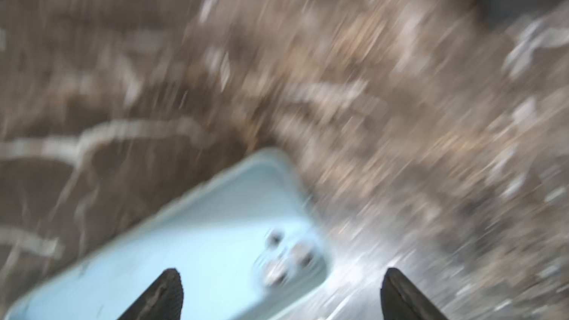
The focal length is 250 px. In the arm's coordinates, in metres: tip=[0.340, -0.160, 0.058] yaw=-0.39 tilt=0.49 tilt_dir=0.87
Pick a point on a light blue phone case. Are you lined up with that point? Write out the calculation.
Light blue phone case: pixel (236, 227)
Spot straight below the gripper: (263, 237)
Error right in the picture: about -0.015 m
Error up in the picture: about 0.006 m
Picture right, in the arm's axes = (cos(yaw), sin(yaw)) = (cos(-0.39), sin(-0.39)) = (0.925, -0.380)
Picture up, in the arm's axes = (-sin(yaw), cos(yaw)) = (0.380, 0.925)
Move = error right * picture right + error up * picture up = -0.015 * (0.925, -0.380) + 0.006 * (0.380, 0.925) = (-0.012, 0.011) m
New position = tip + move = (0.340, -0.160) + (-0.012, 0.011) = (0.328, -0.149) m
Distance to move = sqrt((-0.012)^2 + 0.011^2) = 0.016 m
Lined up (within 0.02 m)? 0.016 < 0.02, so yes
